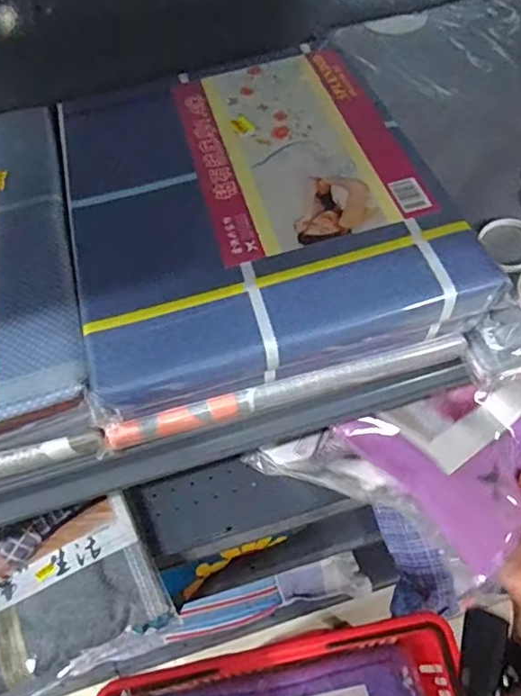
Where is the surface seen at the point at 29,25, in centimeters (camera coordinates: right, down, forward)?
(-20.2, -28.1, 46.4)

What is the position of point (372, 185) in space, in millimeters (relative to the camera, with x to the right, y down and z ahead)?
(74, -107, 349)

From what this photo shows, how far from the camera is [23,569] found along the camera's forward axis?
2.016 feet

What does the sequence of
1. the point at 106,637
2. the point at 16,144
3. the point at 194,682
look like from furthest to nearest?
1. the point at 194,682
2. the point at 106,637
3. the point at 16,144

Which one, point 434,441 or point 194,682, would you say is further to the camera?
point 194,682

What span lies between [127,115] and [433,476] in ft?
1.345

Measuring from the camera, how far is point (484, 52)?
1.514ft

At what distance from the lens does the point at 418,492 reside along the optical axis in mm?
494

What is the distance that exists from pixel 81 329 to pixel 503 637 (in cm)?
43.4

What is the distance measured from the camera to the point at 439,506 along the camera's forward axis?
1.600ft

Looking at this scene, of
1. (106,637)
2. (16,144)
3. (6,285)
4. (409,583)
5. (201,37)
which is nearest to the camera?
(6,285)

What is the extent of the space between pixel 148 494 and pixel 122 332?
436 mm

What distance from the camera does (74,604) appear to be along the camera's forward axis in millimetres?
596

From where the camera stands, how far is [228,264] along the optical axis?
0.323 meters

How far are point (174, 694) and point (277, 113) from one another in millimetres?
715

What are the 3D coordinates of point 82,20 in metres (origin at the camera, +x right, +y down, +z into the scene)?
(-0.158, -0.290, 0.470)

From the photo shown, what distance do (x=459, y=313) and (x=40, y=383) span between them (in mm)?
244

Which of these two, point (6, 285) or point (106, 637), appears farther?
point (106, 637)

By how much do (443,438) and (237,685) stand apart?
47.1cm

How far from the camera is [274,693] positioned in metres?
0.713

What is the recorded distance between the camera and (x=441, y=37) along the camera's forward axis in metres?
0.480

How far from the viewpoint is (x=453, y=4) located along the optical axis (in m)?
0.506
